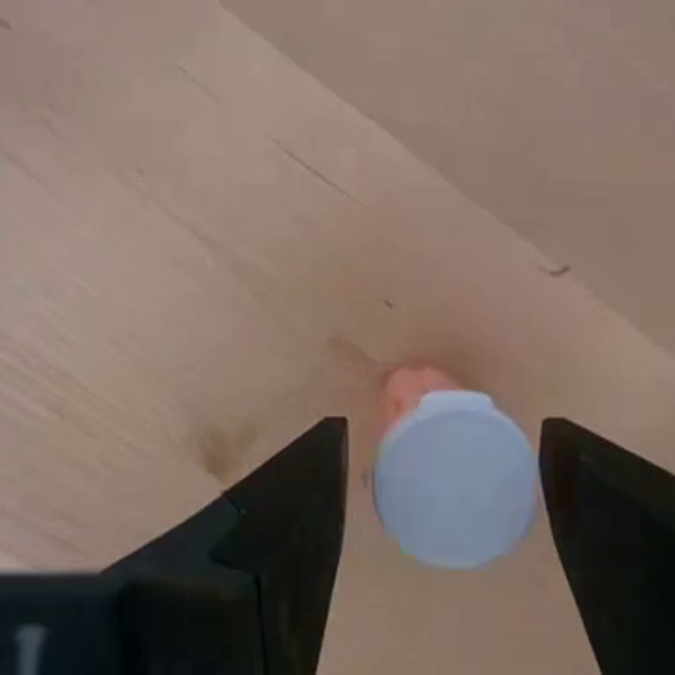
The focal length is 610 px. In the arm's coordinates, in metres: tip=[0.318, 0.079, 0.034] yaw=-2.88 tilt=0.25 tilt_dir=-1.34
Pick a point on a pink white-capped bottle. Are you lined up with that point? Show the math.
Pink white-capped bottle: pixel (452, 477)
Spot straight below the gripper: (454, 441)
Error right in the picture ≈ -0.002 m
Error up in the picture ≈ -0.001 m
Picture right, in the arm's axes = (cos(yaw), sin(yaw)) = (cos(-2.88), sin(-2.88)) = (-0.966, -0.259)
Picture up, in the arm's axes = (-sin(yaw), cos(yaw)) = (0.259, -0.966)
Move = error right * picture right + error up * picture up = -0.002 * (-0.966, -0.259) + (-0.001) * (0.259, -0.966) = (0.002, 0.001) m
Goal = tip + move = (0.318, 0.079) + (0.002, 0.001) = (0.320, 0.080) m
Length of the move = sqrt(0.002^2 + 0.001^2) = 0.002 m
Lined up (within 0.02 m)? 0.002 < 0.02, so yes
